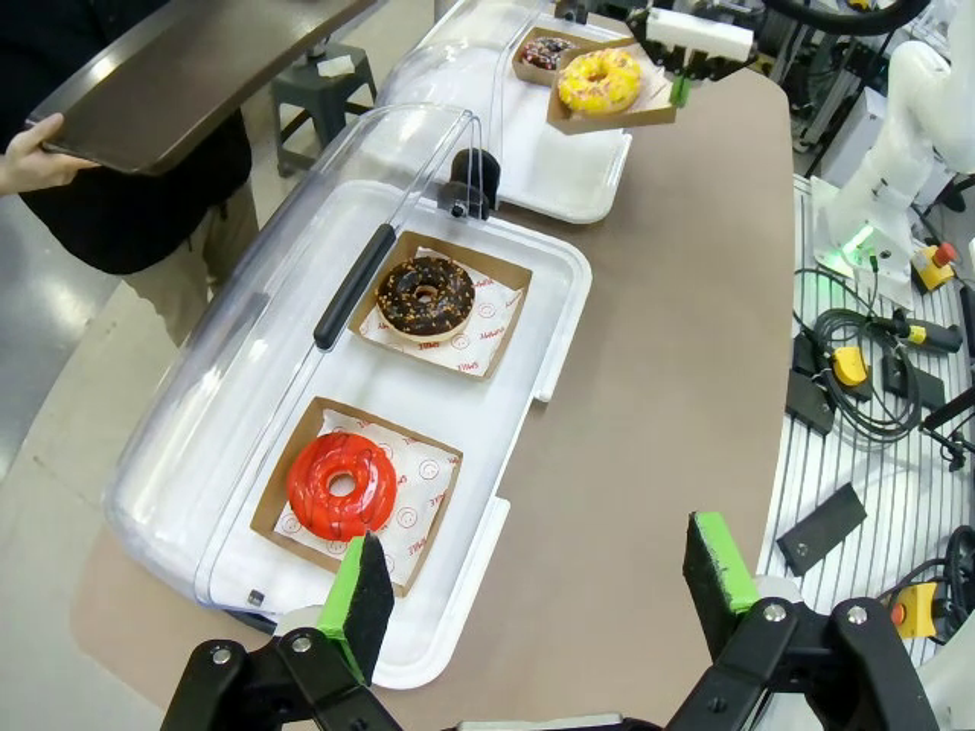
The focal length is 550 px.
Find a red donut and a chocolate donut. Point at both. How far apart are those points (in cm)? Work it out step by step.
Red donut: pixel (332, 517), depth: about 41.9 cm
Chocolate donut: pixel (424, 297), depth: about 51.8 cm
Offset across the image: about 19.7 cm
Depth offset = 51.8 - 41.9 = 9.9 cm
Straight-line distance = sqrt(offset across the image^2 + depth offset^2) = sqrt(19.7^2 + 9.9^2) = 22.0 cm
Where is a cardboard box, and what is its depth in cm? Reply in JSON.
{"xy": [310, 425], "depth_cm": 46.4}
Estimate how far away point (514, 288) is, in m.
0.573
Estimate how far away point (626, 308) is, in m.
0.625
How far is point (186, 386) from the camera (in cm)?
46.5
